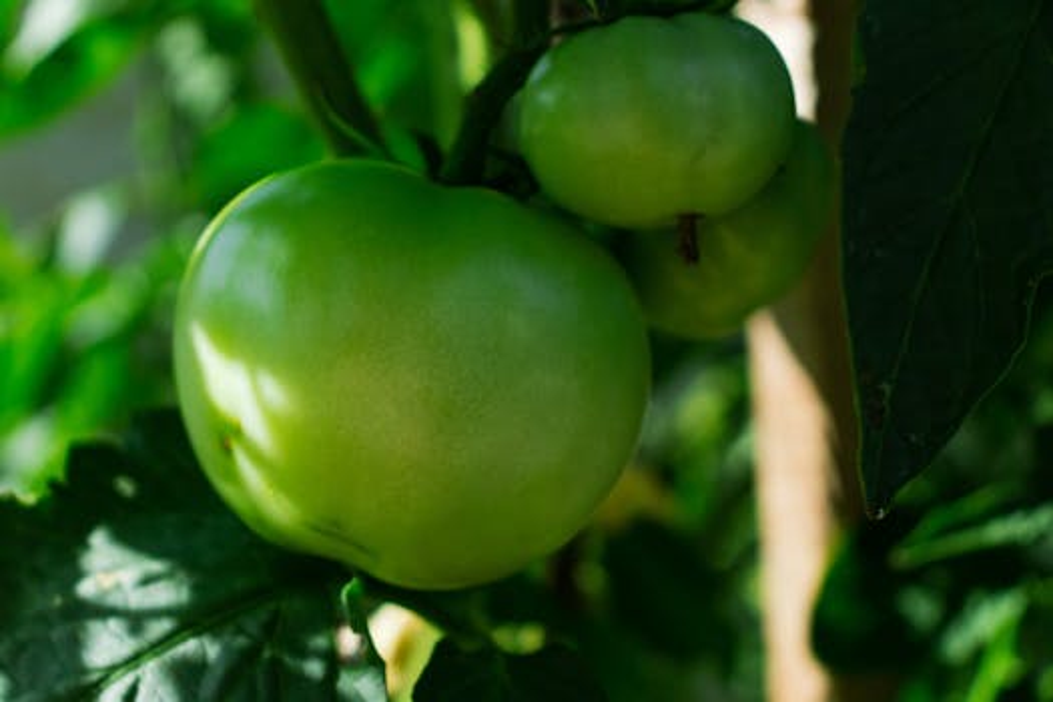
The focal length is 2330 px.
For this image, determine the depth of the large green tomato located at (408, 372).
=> approximately 36.7 cm
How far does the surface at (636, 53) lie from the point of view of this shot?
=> approximately 37.2 cm
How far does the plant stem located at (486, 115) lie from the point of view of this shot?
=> approximately 40.2 cm
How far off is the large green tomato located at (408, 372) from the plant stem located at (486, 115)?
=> approximately 5.7 cm
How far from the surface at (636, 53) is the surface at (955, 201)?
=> approximately 5.6 cm
